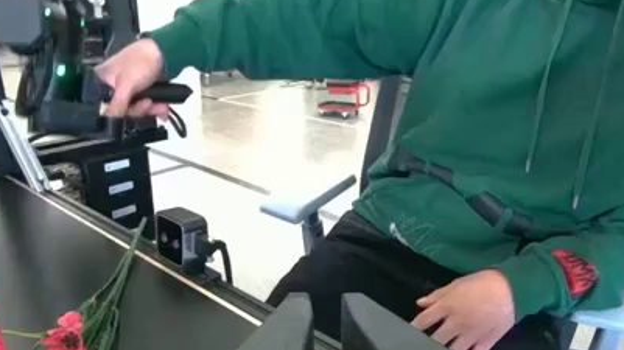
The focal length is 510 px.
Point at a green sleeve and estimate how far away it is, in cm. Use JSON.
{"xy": [313, 25], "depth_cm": 61.9}
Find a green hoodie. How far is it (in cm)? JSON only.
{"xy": [528, 49], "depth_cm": 52.5}
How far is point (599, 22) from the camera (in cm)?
48.7
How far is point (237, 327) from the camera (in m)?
0.391
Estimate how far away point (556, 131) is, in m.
0.526
